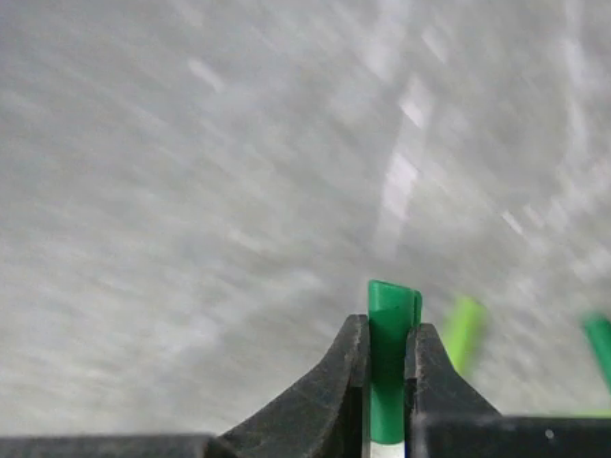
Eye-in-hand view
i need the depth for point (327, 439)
Around 7.9 cm.

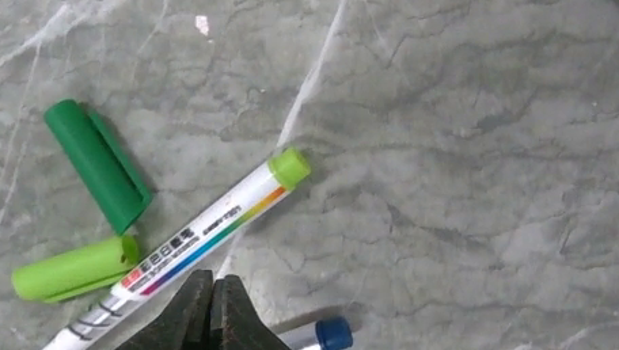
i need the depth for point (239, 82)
Around 16.5 cm.

